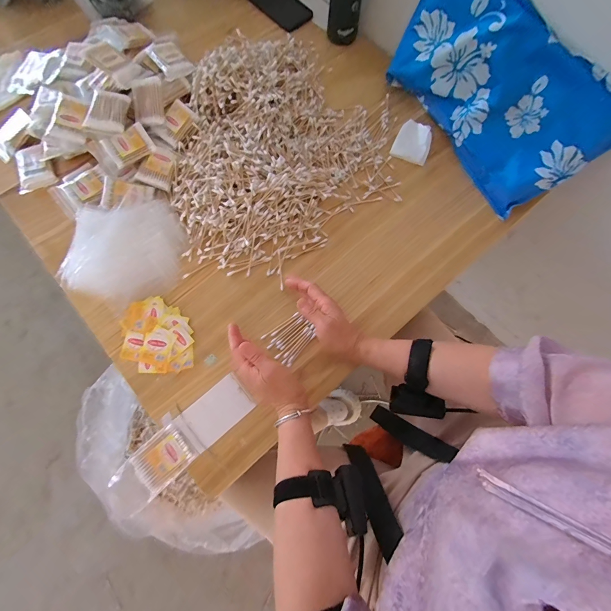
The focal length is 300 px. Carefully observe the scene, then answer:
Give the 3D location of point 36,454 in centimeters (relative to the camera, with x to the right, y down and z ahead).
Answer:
(-83.0, 46.1, 94.2)

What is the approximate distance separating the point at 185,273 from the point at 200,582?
0.840m

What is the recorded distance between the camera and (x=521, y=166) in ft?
1.569

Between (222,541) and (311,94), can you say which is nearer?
(311,94)

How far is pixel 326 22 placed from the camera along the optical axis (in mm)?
614

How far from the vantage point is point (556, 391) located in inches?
11.10

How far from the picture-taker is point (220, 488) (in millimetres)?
413

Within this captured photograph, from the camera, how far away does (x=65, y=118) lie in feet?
1.615

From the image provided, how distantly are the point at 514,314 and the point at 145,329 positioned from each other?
845 millimetres

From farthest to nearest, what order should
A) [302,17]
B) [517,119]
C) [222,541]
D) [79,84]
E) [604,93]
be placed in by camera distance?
[222,541] > [302,17] > [79,84] > [517,119] > [604,93]

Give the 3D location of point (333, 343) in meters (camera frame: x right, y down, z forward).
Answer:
(0.036, 0.050, 0.401)

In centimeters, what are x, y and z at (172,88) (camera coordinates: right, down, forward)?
(-23.0, -37.6, 52.7)

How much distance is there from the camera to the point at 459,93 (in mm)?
505

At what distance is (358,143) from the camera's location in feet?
1.802

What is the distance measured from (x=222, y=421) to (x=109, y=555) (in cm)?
78.2

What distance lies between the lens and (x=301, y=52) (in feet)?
1.992

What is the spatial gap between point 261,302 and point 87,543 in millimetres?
930

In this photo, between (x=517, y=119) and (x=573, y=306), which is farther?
(x=573, y=306)

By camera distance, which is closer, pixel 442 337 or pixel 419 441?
pixel 419 441

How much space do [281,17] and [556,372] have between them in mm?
815

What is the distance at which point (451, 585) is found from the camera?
0.208m

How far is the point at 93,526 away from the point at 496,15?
142.4 cm

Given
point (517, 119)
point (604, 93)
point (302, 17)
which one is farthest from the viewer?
point (302, 17)
